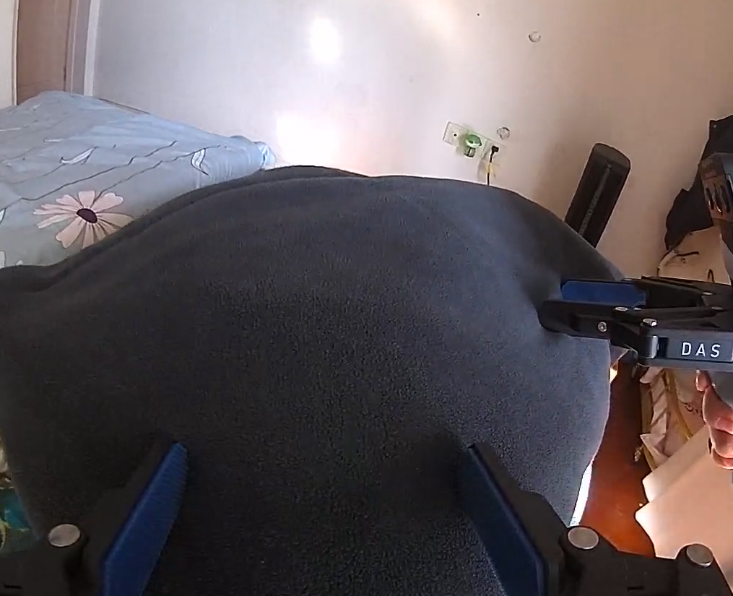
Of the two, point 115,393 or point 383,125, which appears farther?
point 383,125

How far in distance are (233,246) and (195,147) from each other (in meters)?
0.674

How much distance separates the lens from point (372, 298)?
0.532 ft

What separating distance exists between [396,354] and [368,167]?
1.907 m

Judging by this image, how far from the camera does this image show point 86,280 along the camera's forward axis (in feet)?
0.485

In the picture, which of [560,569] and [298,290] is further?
[298,290]

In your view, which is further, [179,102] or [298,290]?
[179,102]

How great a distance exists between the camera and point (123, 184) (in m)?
0.601

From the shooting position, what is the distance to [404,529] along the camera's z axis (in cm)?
10.6

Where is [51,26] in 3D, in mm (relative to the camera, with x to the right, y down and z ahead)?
(-2203, -2067, 2174)

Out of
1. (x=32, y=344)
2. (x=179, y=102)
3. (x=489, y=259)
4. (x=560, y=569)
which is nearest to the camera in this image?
(x=560, y=569)

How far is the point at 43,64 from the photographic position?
2301 millimetres

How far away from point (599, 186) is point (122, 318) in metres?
1.440

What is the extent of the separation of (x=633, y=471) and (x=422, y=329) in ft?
4.335

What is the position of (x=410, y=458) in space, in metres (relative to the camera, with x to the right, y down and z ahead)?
(0.013, 0.046, 0.122)

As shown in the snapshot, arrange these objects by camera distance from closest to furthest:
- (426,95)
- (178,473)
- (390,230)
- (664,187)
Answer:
1. (178,473)
2. (390,230)
3. (664,187)
4. (426,95)

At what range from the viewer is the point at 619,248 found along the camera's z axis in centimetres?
153.1

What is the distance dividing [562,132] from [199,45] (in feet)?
6.304

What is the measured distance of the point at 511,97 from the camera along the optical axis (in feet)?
4.992

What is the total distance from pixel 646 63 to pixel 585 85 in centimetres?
27.0

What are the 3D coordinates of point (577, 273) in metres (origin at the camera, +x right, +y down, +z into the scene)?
(0.147, -0.019, 0.283)

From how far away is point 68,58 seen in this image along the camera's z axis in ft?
8.008

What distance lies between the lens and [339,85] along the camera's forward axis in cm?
184.1
